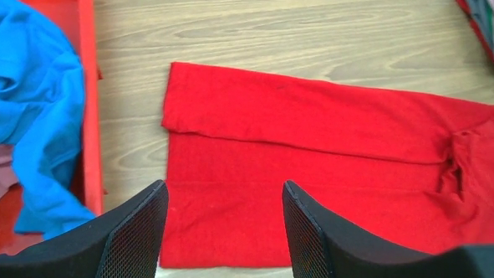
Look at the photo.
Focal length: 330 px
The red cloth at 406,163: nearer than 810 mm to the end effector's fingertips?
Yes.
